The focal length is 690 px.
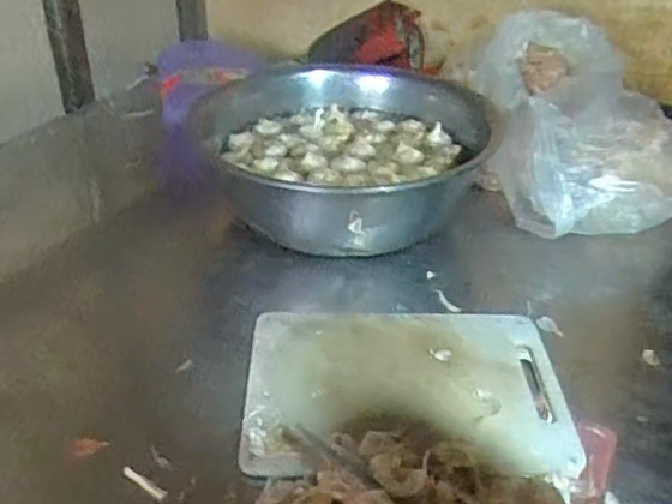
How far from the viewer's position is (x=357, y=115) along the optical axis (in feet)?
3.772

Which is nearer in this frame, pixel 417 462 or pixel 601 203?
pixel 417 462

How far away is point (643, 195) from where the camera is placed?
3.263ft

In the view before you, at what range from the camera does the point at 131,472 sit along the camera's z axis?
663 mm

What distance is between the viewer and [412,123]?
1108mm

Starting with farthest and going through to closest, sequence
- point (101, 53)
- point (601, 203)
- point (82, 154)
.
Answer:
point (82, 154), point (101, 53), point (601, 203)

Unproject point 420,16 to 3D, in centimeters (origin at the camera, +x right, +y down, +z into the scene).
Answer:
(15.5, -43.2, 125.7)

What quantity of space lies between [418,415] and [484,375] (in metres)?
0.094

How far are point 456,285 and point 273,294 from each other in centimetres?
25.9

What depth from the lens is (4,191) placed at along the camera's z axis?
1070mm

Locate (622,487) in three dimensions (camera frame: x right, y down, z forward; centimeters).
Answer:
(27.8, 22.9, 66.7)

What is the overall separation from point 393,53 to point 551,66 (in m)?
0.335

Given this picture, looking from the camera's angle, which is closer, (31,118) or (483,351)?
(483,351)

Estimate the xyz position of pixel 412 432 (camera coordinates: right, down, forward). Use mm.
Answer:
(76, 180, 685)

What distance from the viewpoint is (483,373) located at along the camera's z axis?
29.91 inches

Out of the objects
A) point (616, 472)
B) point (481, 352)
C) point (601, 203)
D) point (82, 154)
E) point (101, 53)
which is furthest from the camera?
point (82, 154)

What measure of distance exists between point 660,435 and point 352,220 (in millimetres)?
423

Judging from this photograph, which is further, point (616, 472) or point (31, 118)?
point (31, 118)

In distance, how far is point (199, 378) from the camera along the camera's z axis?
772 millimetres

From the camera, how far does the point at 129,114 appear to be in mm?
1356

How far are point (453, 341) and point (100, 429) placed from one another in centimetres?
40.1

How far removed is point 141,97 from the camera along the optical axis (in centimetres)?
133.0

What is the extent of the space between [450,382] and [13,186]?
0.769 metres
